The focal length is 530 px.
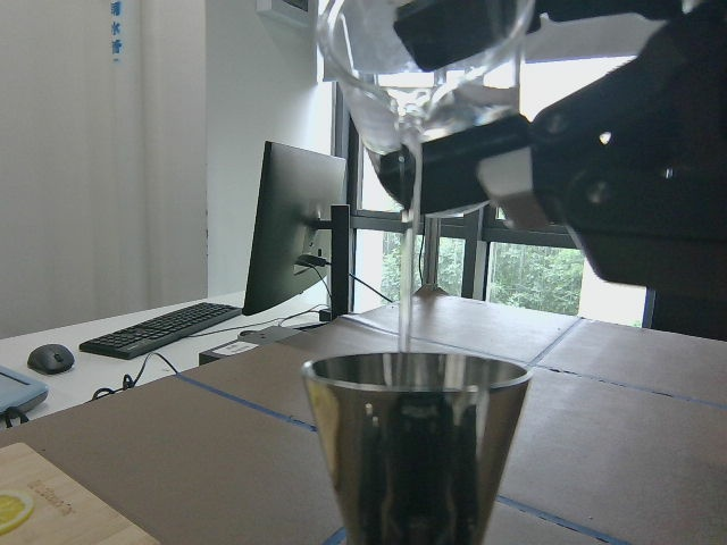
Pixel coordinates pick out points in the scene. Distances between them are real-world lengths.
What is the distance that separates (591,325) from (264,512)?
35.58 inches

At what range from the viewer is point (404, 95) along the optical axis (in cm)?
12.7

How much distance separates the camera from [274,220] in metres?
0.977

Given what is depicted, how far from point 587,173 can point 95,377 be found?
1078 mm

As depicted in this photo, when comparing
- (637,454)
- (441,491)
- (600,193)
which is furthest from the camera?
(637,454)

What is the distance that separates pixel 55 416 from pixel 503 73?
663 mm

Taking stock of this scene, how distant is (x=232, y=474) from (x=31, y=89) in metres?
2.443

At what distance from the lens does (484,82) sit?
130 millimetres

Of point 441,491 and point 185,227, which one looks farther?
point 185,227

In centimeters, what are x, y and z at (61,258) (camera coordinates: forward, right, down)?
(251.2, -144.0, -8.2)

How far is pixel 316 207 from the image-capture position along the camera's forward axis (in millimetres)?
1172

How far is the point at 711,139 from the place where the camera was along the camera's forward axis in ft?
0.291

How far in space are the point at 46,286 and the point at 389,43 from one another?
9.138 feet

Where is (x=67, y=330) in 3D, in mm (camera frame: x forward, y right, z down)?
(1284, -722, 135)

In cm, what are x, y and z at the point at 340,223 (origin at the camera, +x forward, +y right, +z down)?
(116.9, -5.3, -11.6)

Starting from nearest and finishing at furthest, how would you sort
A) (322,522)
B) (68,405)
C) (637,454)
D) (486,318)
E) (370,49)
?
(370,49) < (322,522) < (637,454) < (68,405) < (486,318)

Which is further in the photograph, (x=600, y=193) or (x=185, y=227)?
(x=185, y=227)

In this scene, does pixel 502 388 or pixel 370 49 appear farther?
pixel 502 388

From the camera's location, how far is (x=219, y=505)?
468 mm

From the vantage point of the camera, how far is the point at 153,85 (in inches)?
93.89

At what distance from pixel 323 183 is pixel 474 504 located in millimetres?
1030

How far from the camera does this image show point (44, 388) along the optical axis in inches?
34.34

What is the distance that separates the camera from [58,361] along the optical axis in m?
1.020
